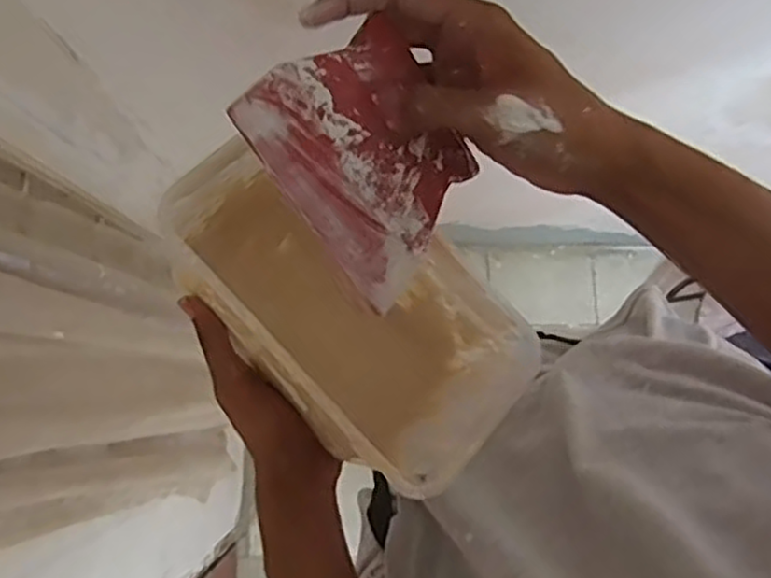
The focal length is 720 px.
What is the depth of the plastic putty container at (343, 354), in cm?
41.7
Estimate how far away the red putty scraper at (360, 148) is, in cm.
35.3
